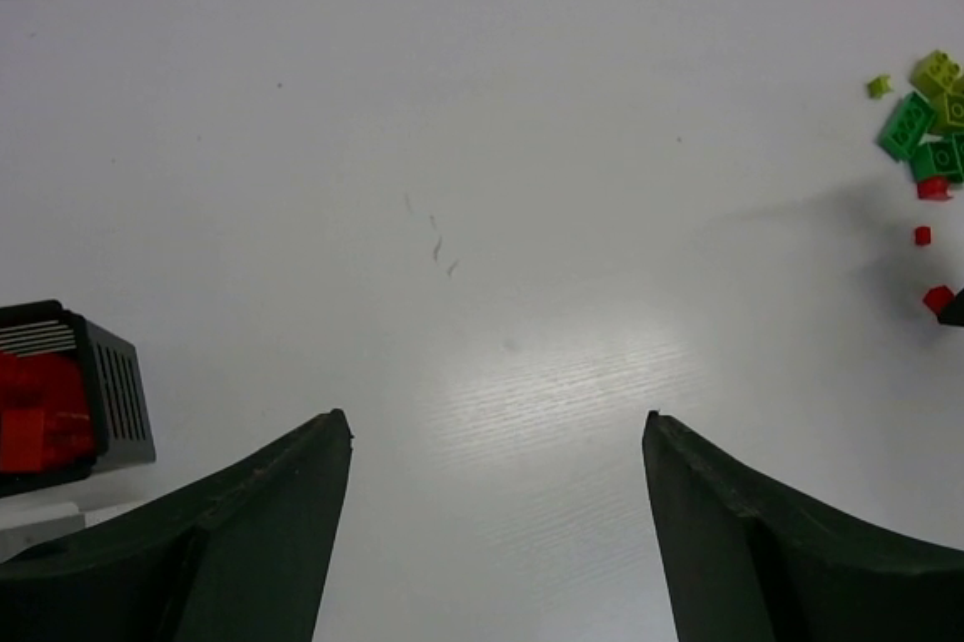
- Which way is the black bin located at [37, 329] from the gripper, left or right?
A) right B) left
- B
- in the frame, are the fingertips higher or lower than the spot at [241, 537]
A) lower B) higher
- B
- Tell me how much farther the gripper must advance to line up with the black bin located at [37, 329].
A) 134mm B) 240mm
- A
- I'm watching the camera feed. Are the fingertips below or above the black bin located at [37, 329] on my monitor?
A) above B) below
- B
